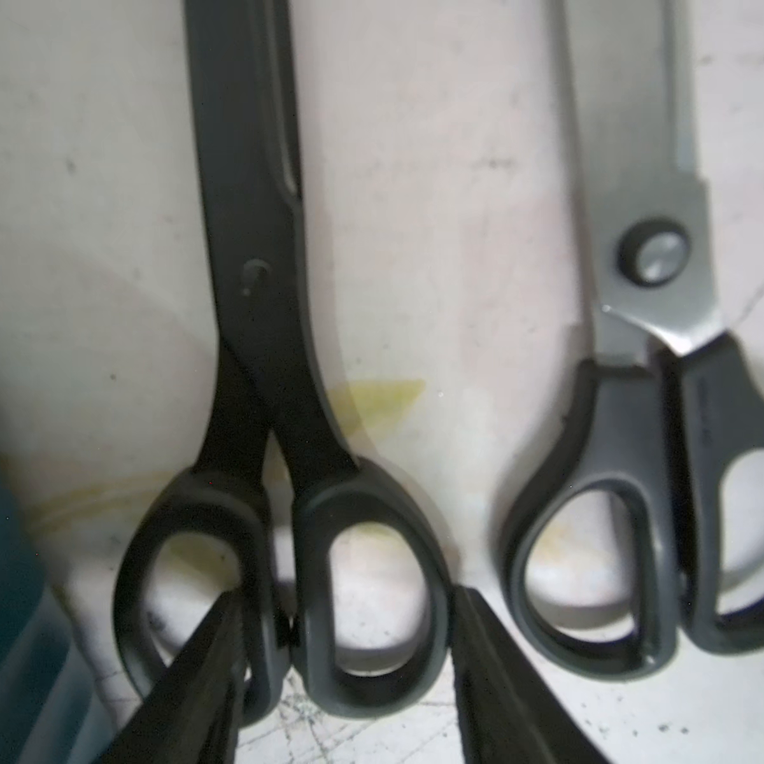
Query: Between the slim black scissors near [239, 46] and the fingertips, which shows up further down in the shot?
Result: In the shot, the fingertips appear further down.
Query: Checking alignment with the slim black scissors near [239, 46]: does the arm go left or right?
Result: From what I can see, left.
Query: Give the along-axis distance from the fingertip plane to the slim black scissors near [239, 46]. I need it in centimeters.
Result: About 0.6 cm.
